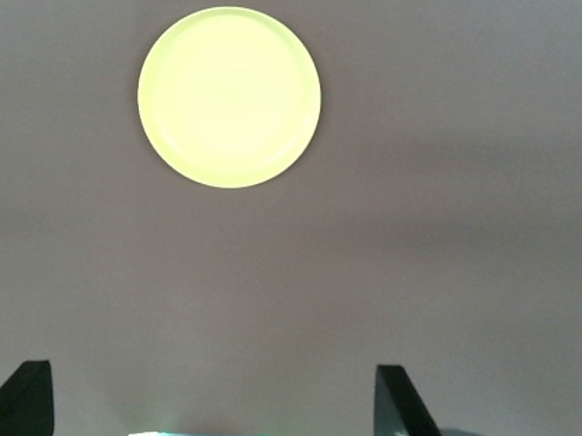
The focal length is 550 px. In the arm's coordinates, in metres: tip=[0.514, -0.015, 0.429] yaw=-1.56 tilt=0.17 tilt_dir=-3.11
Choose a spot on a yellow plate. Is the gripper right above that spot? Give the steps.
Yellow plate: pixel (228, 81)
Going straight down, the gripper lands at: (239, 120)
Offset right in the image ≈ -0.010 m
Offset up in the image ≈ 0.041 m
Image right, in the arm's axes = (cos(yaw), sin(yaw)) = (cos(-1.56), sin(-1.56)) = (0.011, -1.000)
Image up, in the arm's axes = (-sin(yaw), cos(yaw)) = (1.000, 0.011)
Move = offset right × image right + offset up × image up = -0.010 × (0.011, -1.000) + 0.041 × (1.000, 0.011) = (0.041, 0.010) m
New position = tip + move = (0.514, -0.015) + (0.041, 0.010) = (0.555, -0.005) m
Length of the move = √(0.041² + 0.010²) = 0.042 m
Lined up (within 0.02 m)? 0.042 ≥ 0.02, so no
